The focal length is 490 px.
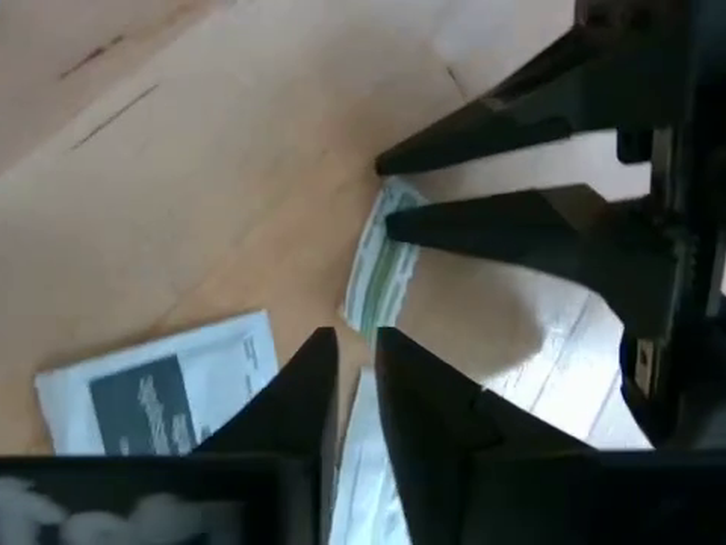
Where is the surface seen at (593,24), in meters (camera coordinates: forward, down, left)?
(0.139, -0.068, -0.063)

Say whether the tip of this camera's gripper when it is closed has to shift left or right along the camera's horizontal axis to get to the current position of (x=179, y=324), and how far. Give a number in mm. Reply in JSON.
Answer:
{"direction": "left", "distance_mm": 45}

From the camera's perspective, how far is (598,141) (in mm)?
231

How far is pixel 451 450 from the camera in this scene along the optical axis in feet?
0.230

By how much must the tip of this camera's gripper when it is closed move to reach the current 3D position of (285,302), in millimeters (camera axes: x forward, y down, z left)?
(23, -10, 22)

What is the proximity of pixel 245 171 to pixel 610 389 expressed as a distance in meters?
0.200

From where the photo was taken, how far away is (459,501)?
6.8cm

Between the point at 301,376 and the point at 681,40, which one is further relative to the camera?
the point at 681,40

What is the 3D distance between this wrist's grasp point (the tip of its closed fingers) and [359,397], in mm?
42

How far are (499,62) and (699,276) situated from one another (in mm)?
100

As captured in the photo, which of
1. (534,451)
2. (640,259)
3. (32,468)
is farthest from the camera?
(640,259)

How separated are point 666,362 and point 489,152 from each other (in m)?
0.085

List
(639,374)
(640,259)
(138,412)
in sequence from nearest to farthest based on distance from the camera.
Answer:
(138,412)
(640,259)
(639,374)

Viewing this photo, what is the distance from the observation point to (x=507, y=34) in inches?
7.53

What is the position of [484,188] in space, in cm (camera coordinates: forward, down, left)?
(18.3, -3.1, -4.4)

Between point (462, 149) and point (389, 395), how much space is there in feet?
0.257

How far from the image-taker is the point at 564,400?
215 mm

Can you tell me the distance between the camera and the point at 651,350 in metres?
0.162

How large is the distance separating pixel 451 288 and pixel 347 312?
45 mm

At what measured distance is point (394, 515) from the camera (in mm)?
155

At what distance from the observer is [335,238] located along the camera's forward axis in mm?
143

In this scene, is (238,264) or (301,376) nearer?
(301,376)

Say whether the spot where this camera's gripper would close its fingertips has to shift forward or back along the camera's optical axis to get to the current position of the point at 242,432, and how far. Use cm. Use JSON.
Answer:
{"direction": "back", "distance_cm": 4.9}

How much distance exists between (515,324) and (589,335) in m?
0.053

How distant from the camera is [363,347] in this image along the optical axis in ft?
0.490

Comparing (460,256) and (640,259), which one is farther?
(460,256)

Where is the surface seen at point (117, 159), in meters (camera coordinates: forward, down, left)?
(0.106, -0.025, 0.055)
